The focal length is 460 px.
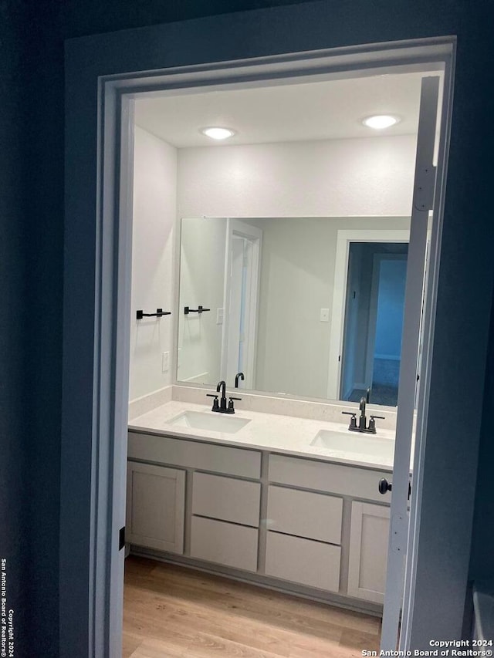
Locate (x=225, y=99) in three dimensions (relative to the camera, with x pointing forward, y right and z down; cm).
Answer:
(206, -9, -102)

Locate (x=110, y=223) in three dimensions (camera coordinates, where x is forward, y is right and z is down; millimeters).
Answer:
(1114, -327, -254)

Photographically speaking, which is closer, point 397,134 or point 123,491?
point 123,491

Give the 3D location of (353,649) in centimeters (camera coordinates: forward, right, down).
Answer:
(202, 46, 139)

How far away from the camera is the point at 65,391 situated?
3.70 ft

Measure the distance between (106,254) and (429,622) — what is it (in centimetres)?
103

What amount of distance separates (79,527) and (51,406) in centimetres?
30

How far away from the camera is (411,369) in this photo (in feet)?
3.38

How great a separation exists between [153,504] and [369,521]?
1140mm

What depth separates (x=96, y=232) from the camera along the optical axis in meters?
1.08

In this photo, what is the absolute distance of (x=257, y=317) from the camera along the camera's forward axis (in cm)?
285

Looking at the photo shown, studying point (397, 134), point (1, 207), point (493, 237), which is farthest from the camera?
point (397, 134)

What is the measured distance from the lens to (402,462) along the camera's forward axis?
1.05m

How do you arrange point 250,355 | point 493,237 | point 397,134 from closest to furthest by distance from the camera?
point 493,237
point 397,134
point 250,355

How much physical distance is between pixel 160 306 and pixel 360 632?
78.9 inches

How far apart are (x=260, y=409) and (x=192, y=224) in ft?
4.03

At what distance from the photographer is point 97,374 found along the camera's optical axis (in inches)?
43.8

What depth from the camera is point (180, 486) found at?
2469 mm

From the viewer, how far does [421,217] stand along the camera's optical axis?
3.25 feet

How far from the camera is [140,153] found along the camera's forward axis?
2.52m

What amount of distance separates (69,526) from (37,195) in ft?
2.68

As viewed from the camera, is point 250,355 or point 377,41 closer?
point 377,41

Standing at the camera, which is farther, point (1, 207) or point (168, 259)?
point (168, 259)
